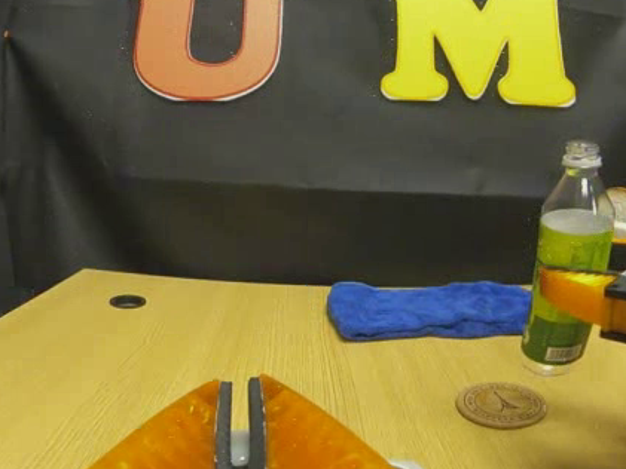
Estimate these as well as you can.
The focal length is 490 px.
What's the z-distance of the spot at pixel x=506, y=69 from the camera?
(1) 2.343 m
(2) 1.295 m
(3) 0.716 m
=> 3
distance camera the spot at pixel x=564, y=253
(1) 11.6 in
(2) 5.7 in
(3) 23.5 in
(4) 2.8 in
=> 1
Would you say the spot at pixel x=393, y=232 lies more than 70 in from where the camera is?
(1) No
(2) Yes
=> 1
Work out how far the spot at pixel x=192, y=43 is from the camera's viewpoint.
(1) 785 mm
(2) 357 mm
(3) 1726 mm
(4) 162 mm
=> 1
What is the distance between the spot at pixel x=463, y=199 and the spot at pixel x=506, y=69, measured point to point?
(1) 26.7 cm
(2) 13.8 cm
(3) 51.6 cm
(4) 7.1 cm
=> 1
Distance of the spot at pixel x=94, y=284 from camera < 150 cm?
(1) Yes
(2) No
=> 1
